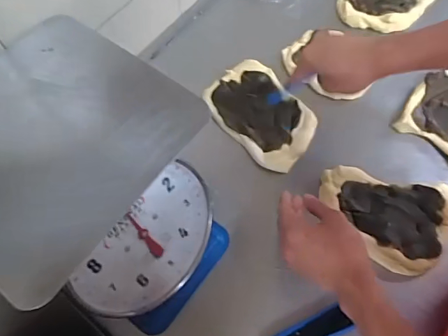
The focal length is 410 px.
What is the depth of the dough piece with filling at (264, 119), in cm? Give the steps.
Edges: (223, 76), (302, 156)
True size ≈ 18.5 cm
Size in pixels = √((302 − 223)² + (156 − 76)²) = 112 px
Depth = focal length × true size / size in pixels = 410 × 18.5 / 112 = 67.7 cm
